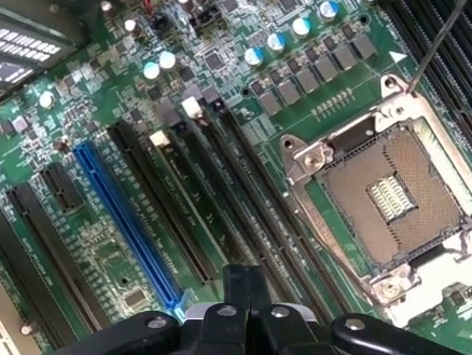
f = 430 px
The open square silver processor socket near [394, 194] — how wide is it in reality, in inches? roughly 3.1 inches
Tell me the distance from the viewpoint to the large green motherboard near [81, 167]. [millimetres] roughly 208 millimetres
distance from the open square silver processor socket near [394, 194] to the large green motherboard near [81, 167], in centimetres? roughly 15.3 centimetres
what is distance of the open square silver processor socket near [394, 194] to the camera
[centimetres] roughly 20.4 centimetres
